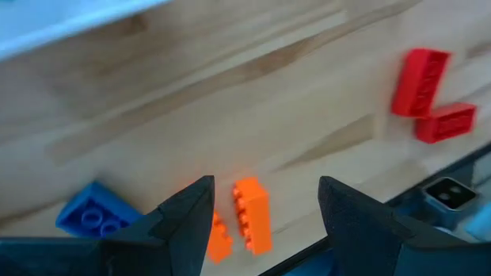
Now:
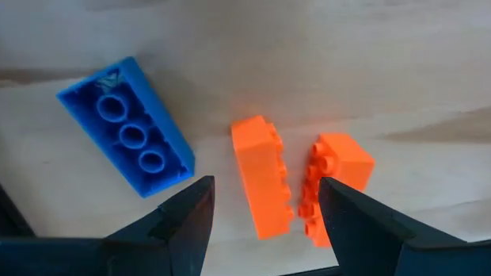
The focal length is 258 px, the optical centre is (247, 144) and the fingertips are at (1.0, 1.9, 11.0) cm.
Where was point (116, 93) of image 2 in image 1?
[91, 208]
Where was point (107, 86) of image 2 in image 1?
[84, 206]
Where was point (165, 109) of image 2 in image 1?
[127, 205]
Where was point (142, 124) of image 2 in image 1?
[113, 221]
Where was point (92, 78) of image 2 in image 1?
[75, 206]
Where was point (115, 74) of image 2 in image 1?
[88, 198]
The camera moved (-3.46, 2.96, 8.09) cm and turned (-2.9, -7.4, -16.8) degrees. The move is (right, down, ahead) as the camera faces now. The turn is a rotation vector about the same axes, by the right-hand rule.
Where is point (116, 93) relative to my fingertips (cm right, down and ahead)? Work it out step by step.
Same point in image 1: (91, 208)
Lens distortion: small
Without the rotation = (91, 208) rotated by (2.9, 7.4, 16.8) degrees = (125, 151)
Disparity in y = 151 - 93 = 58 px
Pixels from centre = 151 - 144 = 7 px
Depth = (focal length · move down - pixels from centre · move ahead) / disparity = (258 · 2.96 - 7 · 8.09) / 58 = (763.68 - 56.63) / 58 = 707.05 / 58 = 12.2 cm
Right of the camera = (x - centre x) · depth / focal length = (116 - 247) · 12.2 / 258 = -6.2 cm
Down from the camera = (y - centre y) · depth / focal length = (93 - 144) · 12.2 / 258 = -2.4 cm
From the fingertips = (right, down, depth) - fingertips = (-6.2, -2.4, 12.2) - (1.0, 1.9, 11.0) = (-7.2, -4.3, 1.2) cm
Between the fingers? no
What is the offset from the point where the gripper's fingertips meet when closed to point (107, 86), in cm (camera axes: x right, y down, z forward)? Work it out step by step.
Same point in image 1: (84, 206)
Lens distortion: small
Without the rotation = (84, 206) rotated by (2.9, 7.4, 16.8) degrees = (120, 148)
Disparity in y = 148 - 86 = 62 px
Pixels from centre = 148 - 144 = 4 px
Depth = (focal length · move down - pixels from centre · move ahead) / disparity = (258 · 2.96 - 4 · 8.09) / 62 = (763.68 - 32.36) / 62 = 731.32 / 62 = 11.8 cm
Right of the camera = (x - centre x) · depth / focal length = (107 - 247) · 11.8 / 258 = -6.4 cm
Down from the camera = (y - centre y) · depth / focal length = (86 - 144) · 11.8 / 258 = -2.7 cm
From the fingertips = (right, down, depth) - fingertips = (-6.4, -2.7, 11.8) - (1.0, 1.9, 11.0) = (-7.4, -4.6, 0.8) cm
Between the fingers? no
